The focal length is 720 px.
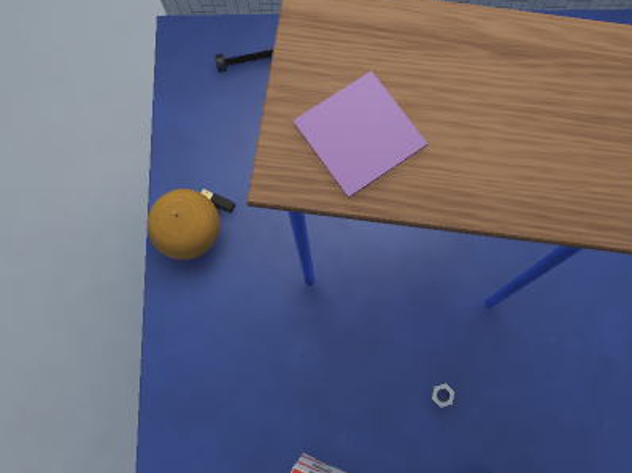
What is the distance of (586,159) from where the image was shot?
0.396 m

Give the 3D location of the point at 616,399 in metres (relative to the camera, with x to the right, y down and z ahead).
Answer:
(0.285, 0.154, 0.670)

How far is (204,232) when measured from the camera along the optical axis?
0.666m

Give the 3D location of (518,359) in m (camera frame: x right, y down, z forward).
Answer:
(0.194, 0.117, 0.682)

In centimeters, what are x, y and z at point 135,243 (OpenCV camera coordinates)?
(-34.8, 1.1, 142.1)

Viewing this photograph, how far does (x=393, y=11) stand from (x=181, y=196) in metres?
0.316

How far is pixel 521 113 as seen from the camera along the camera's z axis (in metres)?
0.403

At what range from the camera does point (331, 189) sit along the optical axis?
39.6 centimetres

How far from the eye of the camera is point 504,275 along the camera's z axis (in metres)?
0.700

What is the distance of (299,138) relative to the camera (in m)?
0.403

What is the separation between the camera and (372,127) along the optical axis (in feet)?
1.316

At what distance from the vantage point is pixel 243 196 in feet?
2.383

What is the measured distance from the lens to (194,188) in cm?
73.0
